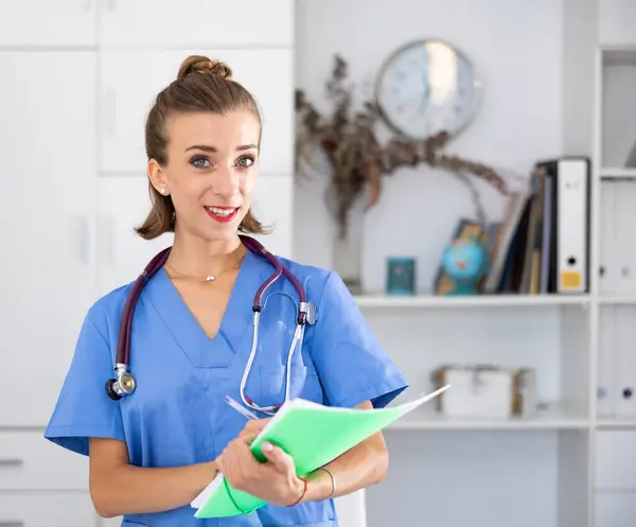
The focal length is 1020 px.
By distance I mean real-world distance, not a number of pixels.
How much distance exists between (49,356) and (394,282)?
0.98m

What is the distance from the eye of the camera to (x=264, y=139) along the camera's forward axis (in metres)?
2.71

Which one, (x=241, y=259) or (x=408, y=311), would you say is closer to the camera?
(x=241, y=259)

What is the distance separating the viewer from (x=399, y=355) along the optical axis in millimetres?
3164

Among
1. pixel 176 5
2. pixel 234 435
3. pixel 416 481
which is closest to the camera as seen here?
pixel 234 435

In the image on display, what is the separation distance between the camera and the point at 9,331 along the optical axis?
2.71 m

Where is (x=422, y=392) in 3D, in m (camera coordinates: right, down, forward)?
(0.32, 0.40, 3.15)

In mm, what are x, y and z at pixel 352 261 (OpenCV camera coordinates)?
(101, -6, 2996)

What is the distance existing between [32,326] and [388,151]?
3.68 ft

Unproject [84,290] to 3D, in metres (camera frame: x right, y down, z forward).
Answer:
(-0.62, 0.07, 2.70)

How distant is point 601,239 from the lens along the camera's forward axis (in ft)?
9.62

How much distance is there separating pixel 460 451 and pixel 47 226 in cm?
144

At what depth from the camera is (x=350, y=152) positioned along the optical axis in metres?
2.96

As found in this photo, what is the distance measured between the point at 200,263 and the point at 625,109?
1913 millimetres

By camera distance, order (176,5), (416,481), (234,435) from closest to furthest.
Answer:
(234,435)
(176,5)
(416,481)

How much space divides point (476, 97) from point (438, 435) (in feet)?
3.44

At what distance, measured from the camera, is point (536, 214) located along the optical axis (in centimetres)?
293

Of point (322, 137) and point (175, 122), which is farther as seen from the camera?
point (322, 137)

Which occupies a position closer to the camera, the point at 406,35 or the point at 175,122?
the point at 175,122

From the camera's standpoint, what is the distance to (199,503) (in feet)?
4.36

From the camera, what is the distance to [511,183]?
10.3 feet

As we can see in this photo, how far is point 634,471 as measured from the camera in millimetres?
2857

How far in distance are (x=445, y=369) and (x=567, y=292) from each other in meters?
0.42
